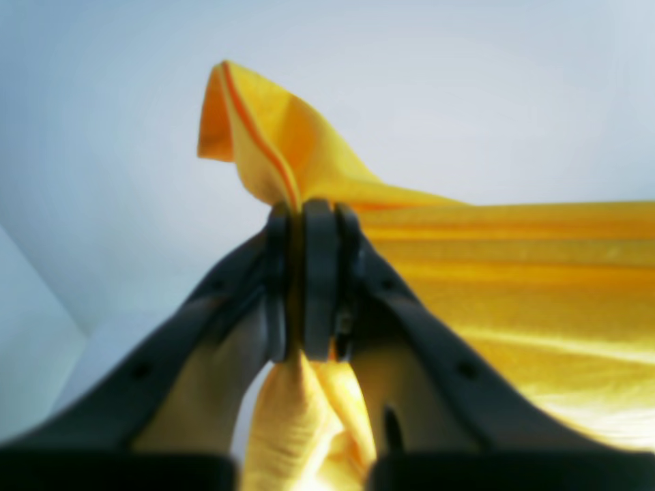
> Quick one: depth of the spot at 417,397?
6.8 cm from the camera.
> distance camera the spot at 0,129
Estimated at 46.0 cm.
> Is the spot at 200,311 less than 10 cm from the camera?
yes
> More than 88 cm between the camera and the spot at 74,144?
no
